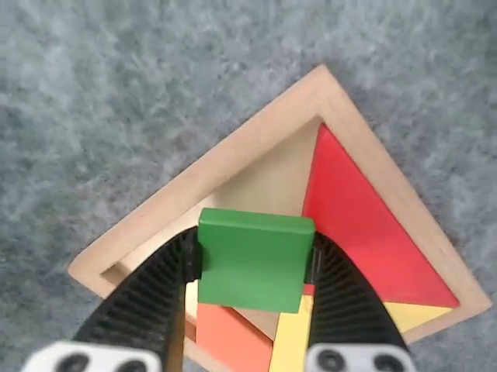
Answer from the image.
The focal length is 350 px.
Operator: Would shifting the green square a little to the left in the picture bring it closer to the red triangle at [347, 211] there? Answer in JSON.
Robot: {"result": "no"}
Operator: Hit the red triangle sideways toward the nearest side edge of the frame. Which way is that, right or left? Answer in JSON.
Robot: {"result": "right"}
